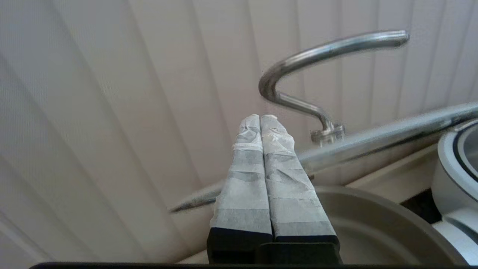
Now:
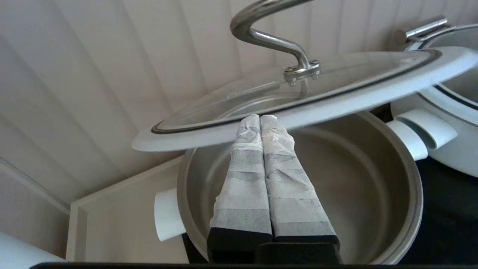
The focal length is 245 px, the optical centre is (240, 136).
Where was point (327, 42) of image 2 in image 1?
[357, 132]
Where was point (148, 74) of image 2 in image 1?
[189, 170]
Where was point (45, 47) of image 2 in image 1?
[104, 154]
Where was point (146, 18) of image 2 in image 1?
[193, 125]
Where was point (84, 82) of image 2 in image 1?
[131, 180]
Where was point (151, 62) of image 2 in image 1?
[192, 160]
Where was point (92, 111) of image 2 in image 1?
[134, 205]
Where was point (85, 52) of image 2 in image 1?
[136, 156]
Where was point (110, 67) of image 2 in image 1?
[156, 167]
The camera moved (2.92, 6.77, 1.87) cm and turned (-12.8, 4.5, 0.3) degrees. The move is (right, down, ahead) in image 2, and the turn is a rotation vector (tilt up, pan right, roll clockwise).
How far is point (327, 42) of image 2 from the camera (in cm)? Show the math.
Match in image 1: (357, 132)
Lens distortion: small
With the camera's turn undone = (357, 132) rotated by (12.8, -4.5, -0.3) degrees = (337, 77)
Disparity in y = 77 - 42 = 35 px
Pixels from centre = 77 - 136 = -59 px
Depth = (focal length · move down - pixels from centre · move ahead) / disparity = (245 · 6.77 - (-59) · 1.87) / 35 = (1658.65 - (-110.33)) / 35 = 1768.98 / 35 = 50.5 cm
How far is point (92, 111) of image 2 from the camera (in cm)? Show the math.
Match in image 1: (134, 205)
Lens distortion: small
With the camera's turn undone = (134, 205) rotated by (12.8, -4.5, -0.3) degrees = (115, 151)
Disparity in y = 151 - 111 = 40 px
Pixels from centre = 151 - 136 = 15 px
Depth = (focal length · move down - pixels from centre · move ahead) / disparity = (245 · 6.77 - 15 · 1.87) / 40 = (1658.65 - 28.05) / 40 = 1630.6 / 40 = 40.8 cm
